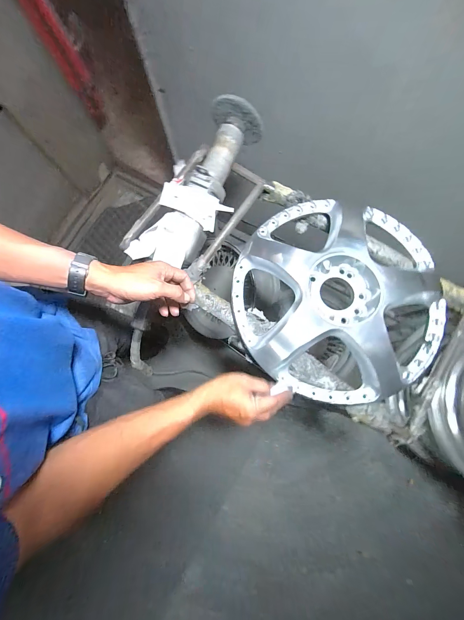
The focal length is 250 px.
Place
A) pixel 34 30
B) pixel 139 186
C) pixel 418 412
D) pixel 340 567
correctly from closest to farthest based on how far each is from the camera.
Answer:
pixel 418 412, pixel 34 30, pixel 340 567, pixel 139 186

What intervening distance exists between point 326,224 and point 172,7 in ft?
1.887

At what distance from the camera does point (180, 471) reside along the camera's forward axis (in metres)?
1.198

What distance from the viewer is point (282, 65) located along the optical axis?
570 mm

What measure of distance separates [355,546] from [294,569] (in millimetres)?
258

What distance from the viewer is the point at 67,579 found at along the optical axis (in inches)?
40.98

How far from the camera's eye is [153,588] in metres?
1.014

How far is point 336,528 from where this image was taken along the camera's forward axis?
999 mm

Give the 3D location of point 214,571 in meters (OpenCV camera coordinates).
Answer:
(-0.071, 1.036, 1.004)

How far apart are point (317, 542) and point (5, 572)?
1132mm

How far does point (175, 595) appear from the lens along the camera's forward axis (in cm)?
98.4

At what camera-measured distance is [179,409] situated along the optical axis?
0.381 metres

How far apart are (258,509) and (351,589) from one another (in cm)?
46.0

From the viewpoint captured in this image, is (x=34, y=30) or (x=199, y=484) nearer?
(x=34, y=30)

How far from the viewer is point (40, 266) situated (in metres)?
0.327

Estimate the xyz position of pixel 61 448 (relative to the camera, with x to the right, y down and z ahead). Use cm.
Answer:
(-20.8, 16.8, 30.8)

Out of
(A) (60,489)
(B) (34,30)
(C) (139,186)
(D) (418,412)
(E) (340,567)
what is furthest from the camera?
(C) (139,186)

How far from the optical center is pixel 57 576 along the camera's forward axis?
103.7 centimetres

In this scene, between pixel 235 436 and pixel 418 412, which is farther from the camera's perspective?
pixel 235 436

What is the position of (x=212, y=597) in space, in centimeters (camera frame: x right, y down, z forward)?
(-7.3, 109.6, 96.3)

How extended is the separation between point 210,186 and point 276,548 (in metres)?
1.281

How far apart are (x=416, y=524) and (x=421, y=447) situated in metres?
0.473

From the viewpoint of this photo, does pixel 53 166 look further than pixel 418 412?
Yes
